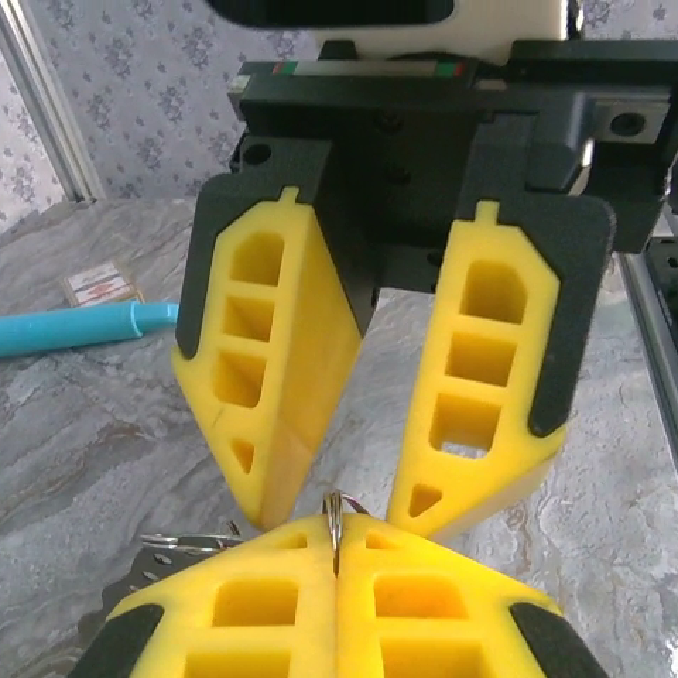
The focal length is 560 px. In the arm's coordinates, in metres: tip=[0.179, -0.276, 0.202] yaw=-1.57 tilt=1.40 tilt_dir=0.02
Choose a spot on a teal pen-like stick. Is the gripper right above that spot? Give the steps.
Teal pen-like stick: pixel (36, 334)
Where the gripper would land: below the picture
Error right in the picture ~ -0.273 m
Error up in the picture ~ 0.325 m
Picture right, in the arm's axes = (cos(yaw), sin(yaw)) = (cos(-1.57), sin(-1.57)) = (0.001, -1.000)
Picture up, in the arm's axes = (-sin(yaw), cos(yaw)) = (1.000, 0.001)
Move = error right * picture right + error up * picture up = -0.273 * (0.001, -1.000) + 0.325 * (1.000, 0.001) = (0.325, 0.273) m
Goal = tip + move = (0.179, -0.276) + (0.325, 0.273) = (0.504, -0.003) m
Distance to move = sqrt(0.325**2 + 0.273**2) = 0.424 m
Lined up (within 0.02 m)? 0.424 >= 0.02, so no
